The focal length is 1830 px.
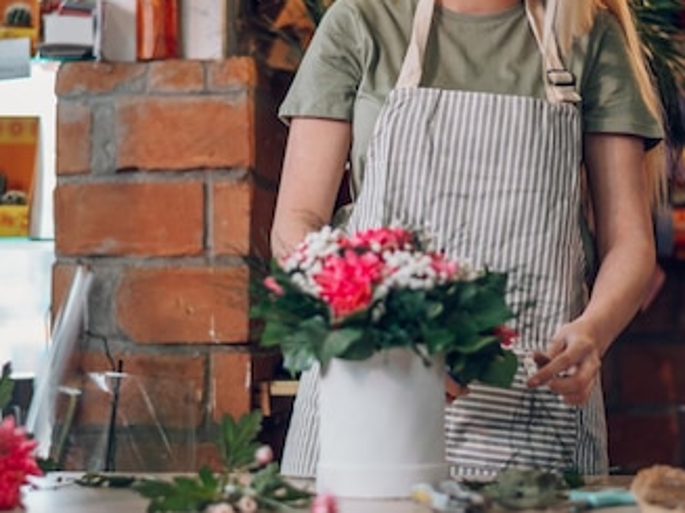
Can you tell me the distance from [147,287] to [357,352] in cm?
143

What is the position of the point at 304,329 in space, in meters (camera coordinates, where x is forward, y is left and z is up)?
(1.58, 0.03, -0.06)

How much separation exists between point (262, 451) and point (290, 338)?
0.37 ft

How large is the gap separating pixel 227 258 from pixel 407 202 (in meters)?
0.76

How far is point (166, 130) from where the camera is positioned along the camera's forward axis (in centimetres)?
297

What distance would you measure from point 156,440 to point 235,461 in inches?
46.3

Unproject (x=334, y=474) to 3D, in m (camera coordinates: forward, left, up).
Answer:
(1.60, 0.01, -0.19)

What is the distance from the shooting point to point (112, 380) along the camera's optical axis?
2.86 m

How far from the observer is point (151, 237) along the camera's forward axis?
2957mm

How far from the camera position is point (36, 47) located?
10.1 ft

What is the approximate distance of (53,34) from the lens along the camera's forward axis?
2.99m

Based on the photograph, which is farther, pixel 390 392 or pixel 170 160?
pixel 170 160

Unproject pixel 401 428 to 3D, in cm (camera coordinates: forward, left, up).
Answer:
(158, -5, -15)

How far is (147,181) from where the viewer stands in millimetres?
2969

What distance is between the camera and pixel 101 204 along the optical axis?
2.99 metres

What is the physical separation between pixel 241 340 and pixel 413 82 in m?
0.84

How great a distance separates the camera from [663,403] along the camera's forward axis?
12.8 feet

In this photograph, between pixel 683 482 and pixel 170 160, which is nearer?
pixel 683 482

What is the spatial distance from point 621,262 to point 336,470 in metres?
0.65

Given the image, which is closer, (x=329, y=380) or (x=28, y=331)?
(x=329, y=380)

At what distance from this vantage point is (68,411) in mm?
2858

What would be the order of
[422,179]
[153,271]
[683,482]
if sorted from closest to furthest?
[683,482], [422,179], [153,271]

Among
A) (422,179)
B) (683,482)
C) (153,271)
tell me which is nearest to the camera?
(683,482)
